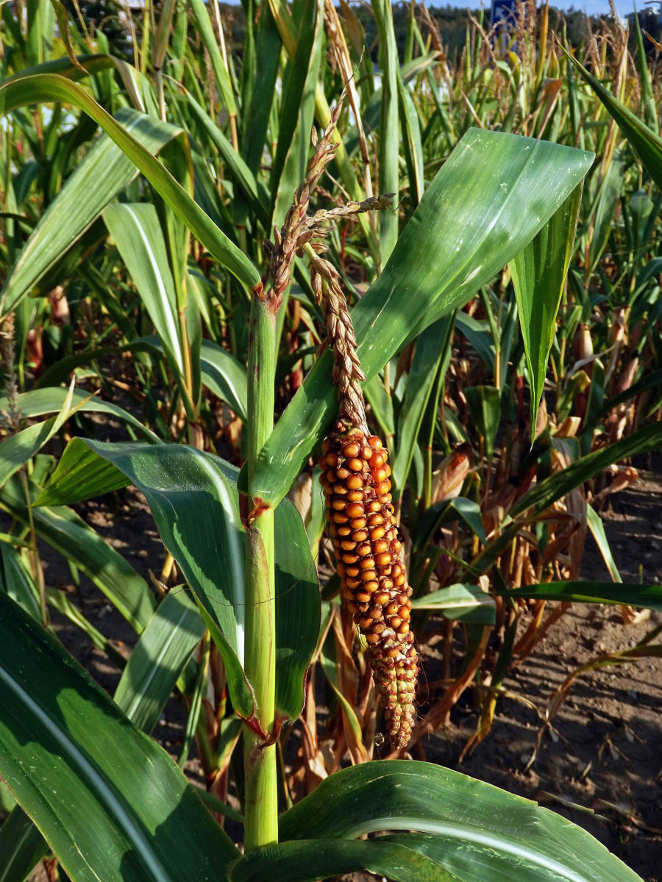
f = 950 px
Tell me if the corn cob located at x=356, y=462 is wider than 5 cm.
No
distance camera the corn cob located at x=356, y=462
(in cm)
42.5
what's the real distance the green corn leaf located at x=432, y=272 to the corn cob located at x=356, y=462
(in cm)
10.0
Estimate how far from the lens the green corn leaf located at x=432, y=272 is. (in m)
0.450
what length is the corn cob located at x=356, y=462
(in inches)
11.5
